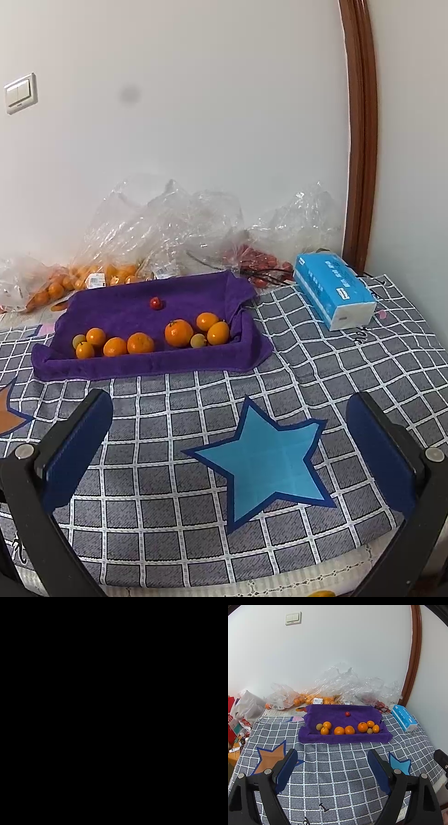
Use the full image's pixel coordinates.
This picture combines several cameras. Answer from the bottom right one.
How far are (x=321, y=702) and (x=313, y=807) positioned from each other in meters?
0.476

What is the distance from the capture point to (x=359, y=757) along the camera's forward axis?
33.3 centimetres

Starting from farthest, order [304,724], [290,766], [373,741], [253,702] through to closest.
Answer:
1. [253,702]
2. [304,724]
3. [373,741]
4. [290,766]

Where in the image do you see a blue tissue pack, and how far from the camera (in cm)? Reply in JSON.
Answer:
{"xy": [403, 719], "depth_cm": 46.0}

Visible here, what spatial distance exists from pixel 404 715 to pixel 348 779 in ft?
1.391

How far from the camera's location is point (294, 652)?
0.471 metres

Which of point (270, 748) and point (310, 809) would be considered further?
point (270, 748)

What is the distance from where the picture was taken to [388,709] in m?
0.618

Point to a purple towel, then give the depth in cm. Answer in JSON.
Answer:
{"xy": [334, 713], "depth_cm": 51.5}

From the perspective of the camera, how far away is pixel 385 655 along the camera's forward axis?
54.1 centimetres

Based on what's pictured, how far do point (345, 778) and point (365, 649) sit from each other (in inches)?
25.40

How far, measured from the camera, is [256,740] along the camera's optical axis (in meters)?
0.323

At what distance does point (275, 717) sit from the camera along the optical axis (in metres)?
0.449

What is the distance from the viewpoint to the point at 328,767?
291mm

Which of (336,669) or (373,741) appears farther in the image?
(336,669)

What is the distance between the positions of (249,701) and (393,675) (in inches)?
37.40

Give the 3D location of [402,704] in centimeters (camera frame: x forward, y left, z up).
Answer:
(73.6, -53.0, 9.6)

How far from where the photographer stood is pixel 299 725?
0.426m

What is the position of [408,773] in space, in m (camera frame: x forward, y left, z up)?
(0.268, -0.262, -0.205)
